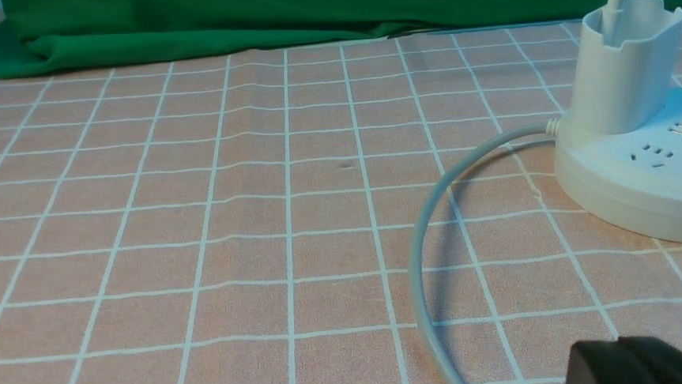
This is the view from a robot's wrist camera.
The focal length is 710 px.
- distance from camera to pixel (92, 171)?
- 45.1 centimeters
- Find out if pixel (238, 25) is farther than 20 centimeters from the camera
- Yes
- Can you tell me whether pixel (567, 15) or pixel (186, 179) is closer to the camera?
- Pixel (186, 179)
- Camera-to-pixel (438, 225) range?
- 37.9 centimeters
- I need to know which is nearer the camera, pixel (396, 32) or pixel (662, 146).
- Pixel (662, 146)
- For the log: distance between pixel (186, 179) and pixel (662, 146)?
- 27.0 centimeters
